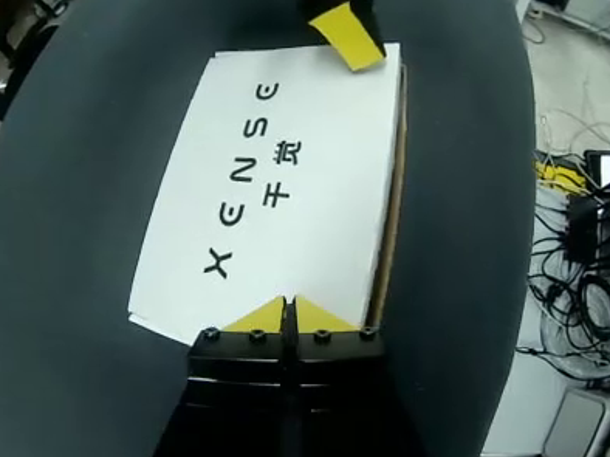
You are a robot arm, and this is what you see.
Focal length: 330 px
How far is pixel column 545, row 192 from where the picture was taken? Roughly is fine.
Roughly 79 cm.
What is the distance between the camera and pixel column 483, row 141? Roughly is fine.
Roughly 21 cm.
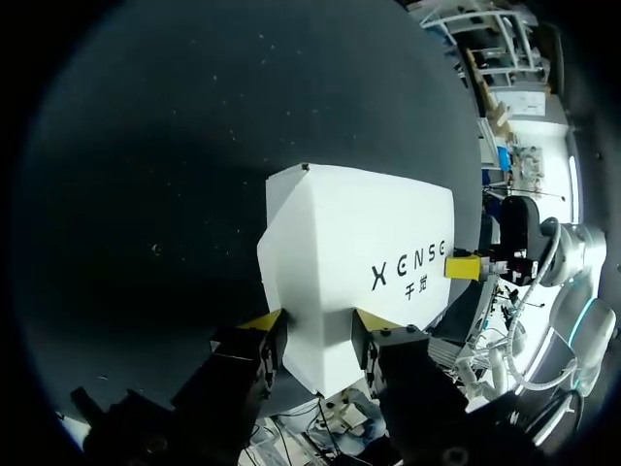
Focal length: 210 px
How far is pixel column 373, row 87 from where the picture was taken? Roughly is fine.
Roughly 16 cm.
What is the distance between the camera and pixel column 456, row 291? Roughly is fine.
Roughly 40 cm.
